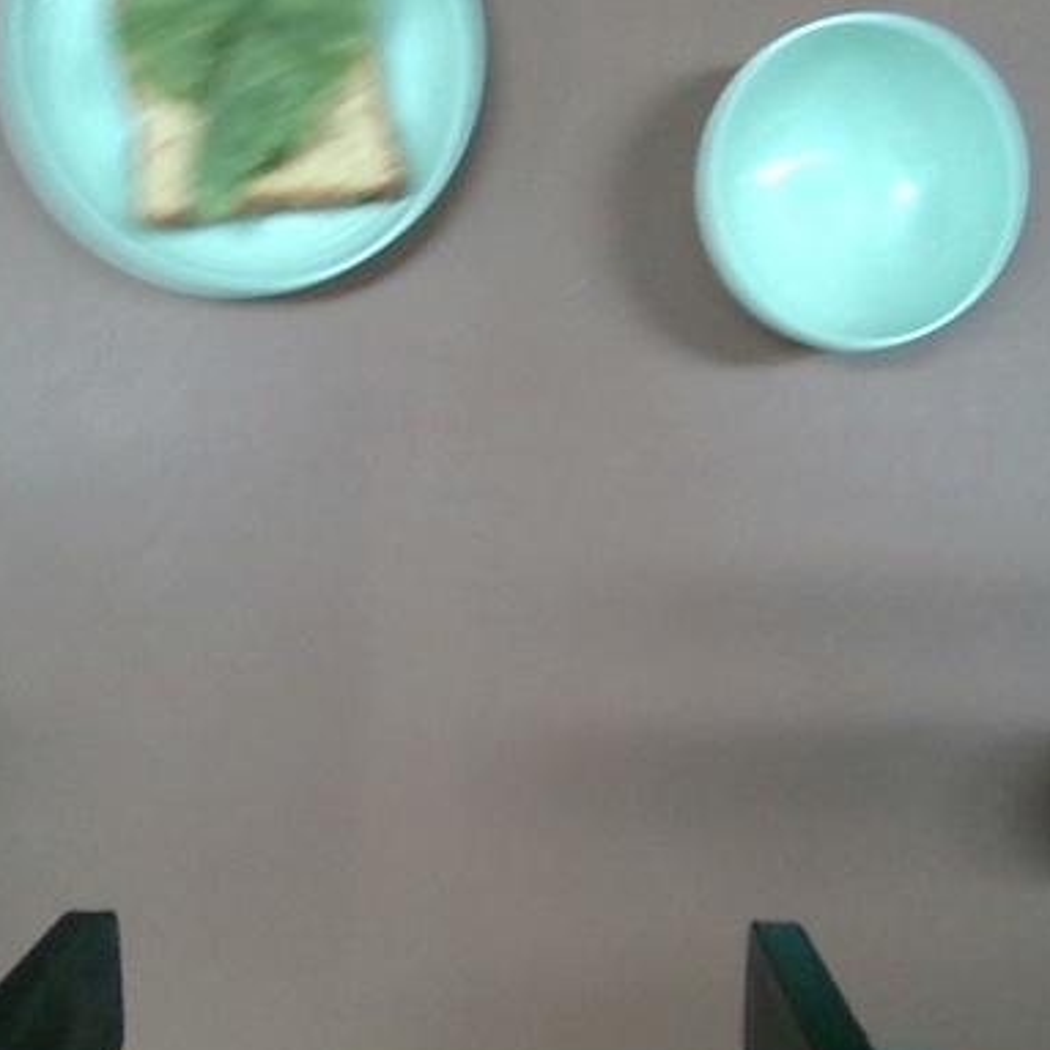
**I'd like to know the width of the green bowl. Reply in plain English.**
The breadth of the green bowl is about 5.5 in.

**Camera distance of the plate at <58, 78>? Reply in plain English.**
The z-distance from the camera to the plate at <58, 78> is 18.0 in.

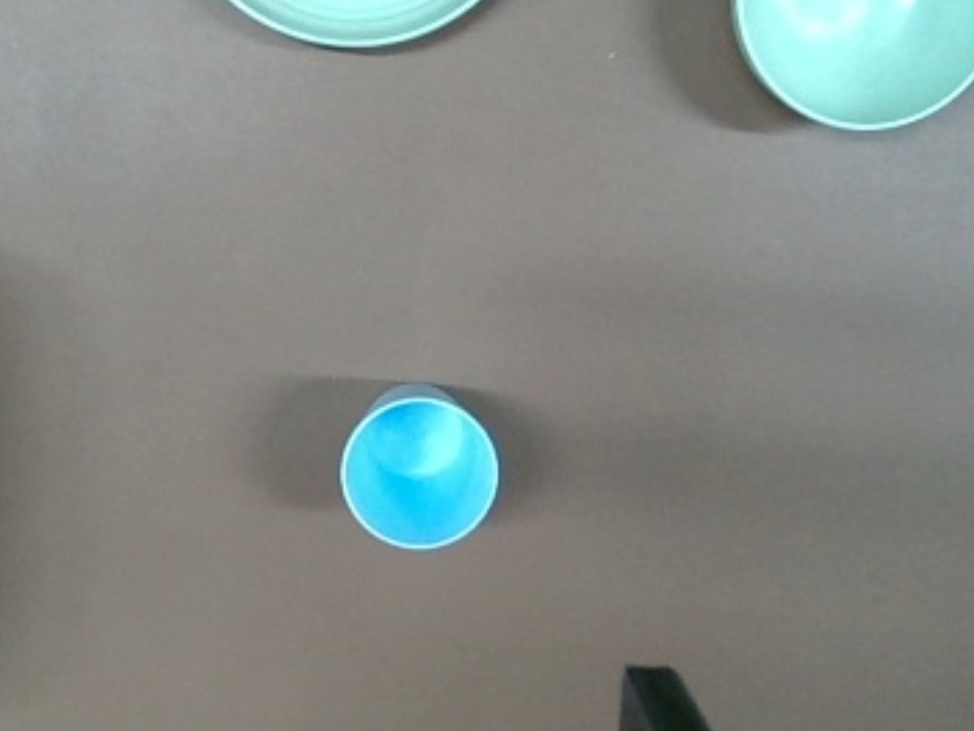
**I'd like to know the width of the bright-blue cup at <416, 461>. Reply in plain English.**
The breadth of the bright-blue cup at <416, 461> is about 3.3 in.

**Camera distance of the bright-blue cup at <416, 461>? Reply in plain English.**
The z-distance from the camera to the bright-blue cup at <416, 461> is 23.4 in.

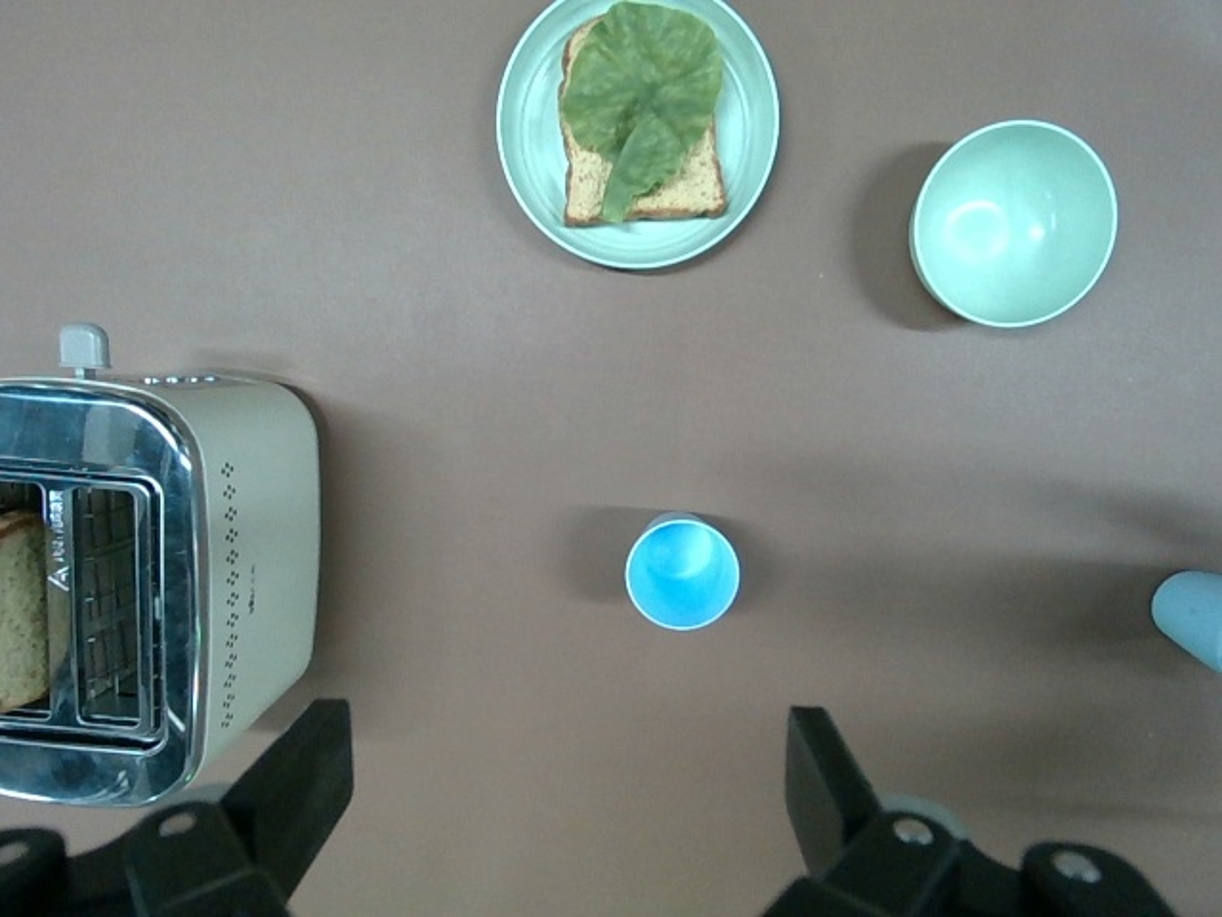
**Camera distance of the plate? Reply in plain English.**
The z-distance from the camera to the plate is 21.0 in.

